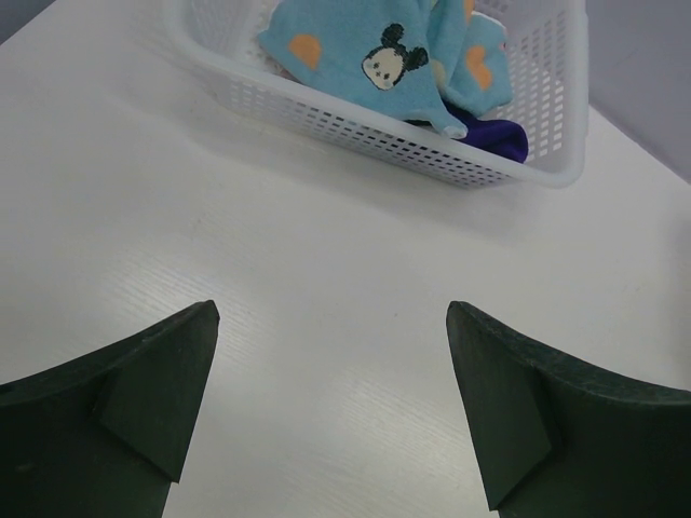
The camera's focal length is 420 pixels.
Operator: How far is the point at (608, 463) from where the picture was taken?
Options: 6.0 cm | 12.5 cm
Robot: 6.0 cm
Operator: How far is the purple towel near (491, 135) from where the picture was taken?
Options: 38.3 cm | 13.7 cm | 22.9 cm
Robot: 38.3 cm
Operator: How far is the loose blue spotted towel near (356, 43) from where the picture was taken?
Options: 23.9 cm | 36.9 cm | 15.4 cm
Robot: 36.9 cm
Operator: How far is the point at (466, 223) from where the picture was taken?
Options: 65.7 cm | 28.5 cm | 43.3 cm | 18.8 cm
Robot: 43.3 cm
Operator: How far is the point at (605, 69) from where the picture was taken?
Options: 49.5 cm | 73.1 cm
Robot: 49.5 cm
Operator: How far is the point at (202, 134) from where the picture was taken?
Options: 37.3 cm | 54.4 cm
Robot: 37.3 cm
